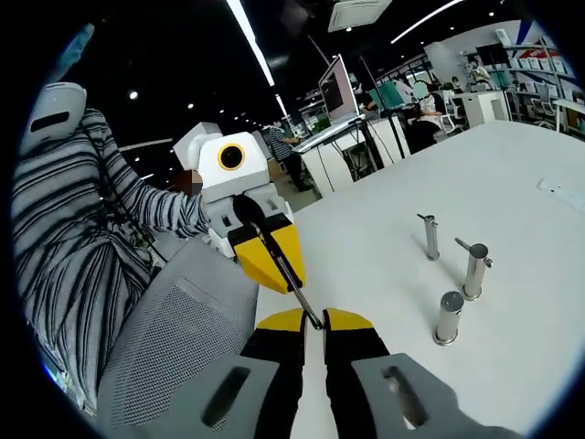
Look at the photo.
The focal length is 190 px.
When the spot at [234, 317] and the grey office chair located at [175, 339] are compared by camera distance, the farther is the spot at [234, 317].
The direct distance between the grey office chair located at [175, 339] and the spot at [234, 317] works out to 0.113 metres.
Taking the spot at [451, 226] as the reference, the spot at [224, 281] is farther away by 0.086 metres.
